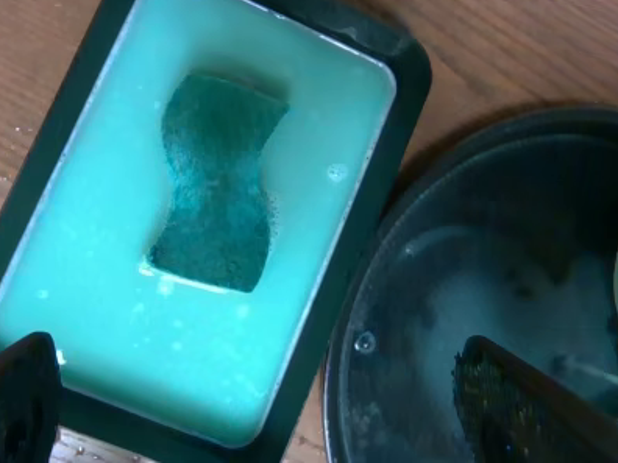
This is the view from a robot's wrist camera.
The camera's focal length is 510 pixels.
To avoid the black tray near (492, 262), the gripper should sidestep left.
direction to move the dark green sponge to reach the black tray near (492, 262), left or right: right
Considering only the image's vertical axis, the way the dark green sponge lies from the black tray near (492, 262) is up.
